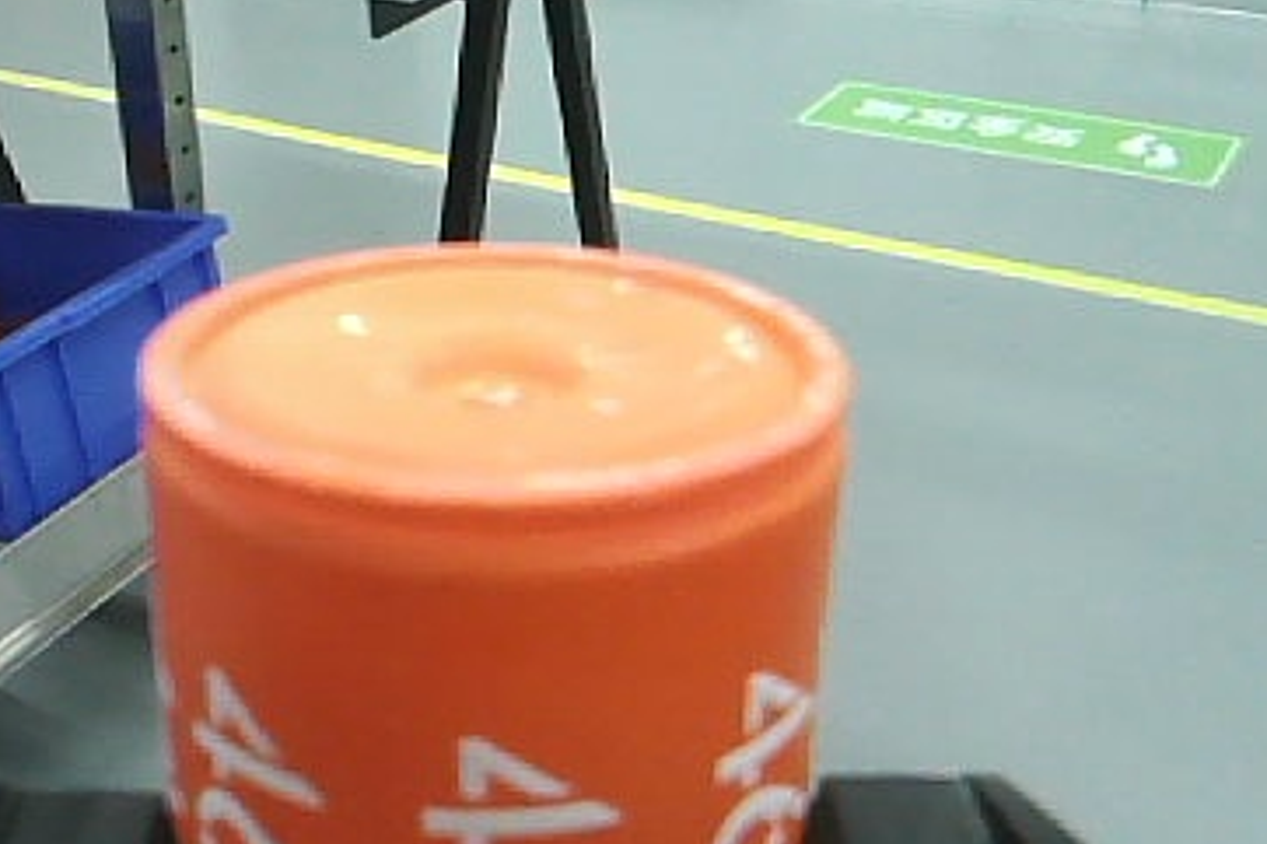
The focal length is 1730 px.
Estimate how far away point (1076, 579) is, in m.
1.94
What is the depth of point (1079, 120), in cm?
334.1
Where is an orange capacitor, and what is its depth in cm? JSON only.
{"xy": [491, 803], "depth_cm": 9.4}
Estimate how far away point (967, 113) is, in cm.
343.0
